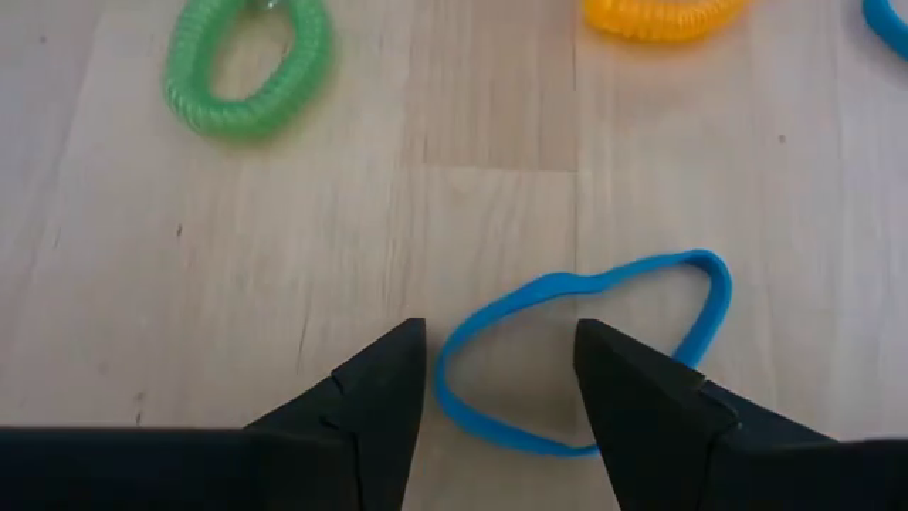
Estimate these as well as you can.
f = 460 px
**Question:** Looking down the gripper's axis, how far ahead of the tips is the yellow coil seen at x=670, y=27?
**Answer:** 3.6 centimetres

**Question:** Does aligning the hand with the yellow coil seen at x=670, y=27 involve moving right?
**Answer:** yes

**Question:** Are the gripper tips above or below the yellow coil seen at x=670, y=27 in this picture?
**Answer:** below

